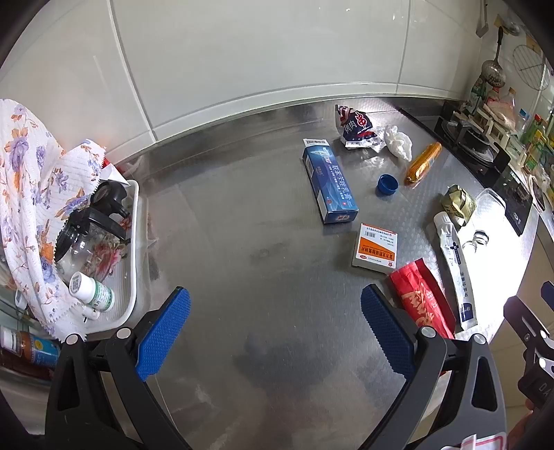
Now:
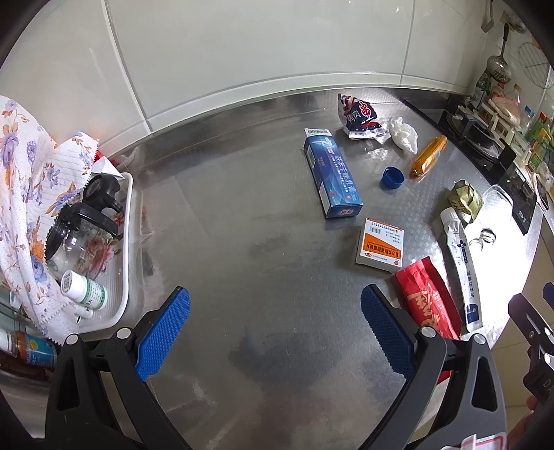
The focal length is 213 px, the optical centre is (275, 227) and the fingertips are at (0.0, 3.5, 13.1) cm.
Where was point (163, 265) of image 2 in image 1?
[168, 270]
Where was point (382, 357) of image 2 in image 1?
[380, 356]
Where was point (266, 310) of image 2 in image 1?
[267, 311]
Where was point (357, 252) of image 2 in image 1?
[353, 255]
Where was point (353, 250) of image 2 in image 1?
[350, 254]
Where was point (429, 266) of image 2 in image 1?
[422, 268]
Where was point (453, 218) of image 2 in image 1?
[446, 222]
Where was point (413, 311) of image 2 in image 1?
[408, 309]
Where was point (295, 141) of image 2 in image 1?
[294, 151]
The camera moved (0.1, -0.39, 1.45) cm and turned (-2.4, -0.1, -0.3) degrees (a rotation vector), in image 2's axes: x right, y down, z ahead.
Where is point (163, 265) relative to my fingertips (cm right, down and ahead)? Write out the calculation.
In image 1: (168, 270)
Lens distortion: too large to triangulate
Estimated depth ≈ 22.6 cm
Right of the camera ≈ -13.3 cm
Down from the camera ≈ 4.6 cm
Offset = (right, down, depth) − fingertips = (-13.3, 4.6, 22.6) − (0.0, 3.5, 13.1) = (-13.3, 1.1, 9.5) cm
Between the fingers? no
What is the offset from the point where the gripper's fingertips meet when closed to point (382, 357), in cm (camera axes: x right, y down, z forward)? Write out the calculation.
In image 1: (380, 356)
Lens distortion: too large to triangulate
Estimated depth ≈ 16.3 cm
Right of the camera ≈ 10.5 cm
Down from the camera ≈ 12.9 cm
Offset = (right, down, depth) − fingertips = (10.5, 12.9, 16.3) − (0.0, 3.5, 13.1) = (10.5, 9.4, 3.2) cm
Between the fingers? no
